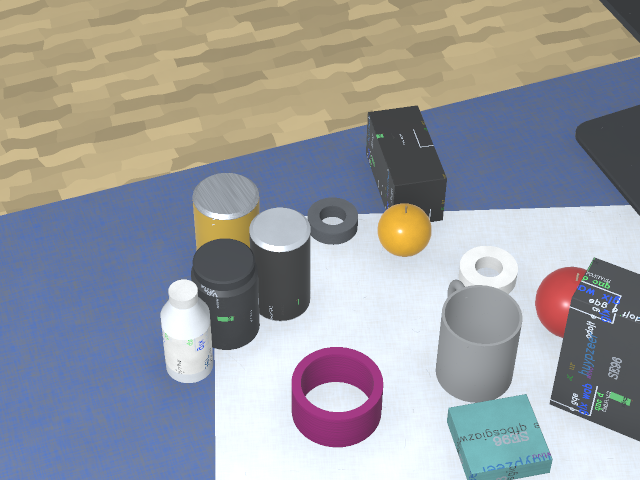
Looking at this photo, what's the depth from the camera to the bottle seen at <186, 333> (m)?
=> 1.47 metres
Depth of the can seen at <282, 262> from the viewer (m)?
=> 1.52 metres
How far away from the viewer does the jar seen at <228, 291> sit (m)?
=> 1.49 metres
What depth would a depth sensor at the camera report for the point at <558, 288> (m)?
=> 1.54 metres
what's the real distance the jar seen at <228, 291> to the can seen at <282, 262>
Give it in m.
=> 0.07 metres
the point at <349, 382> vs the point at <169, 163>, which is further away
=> the point at <169, 163>
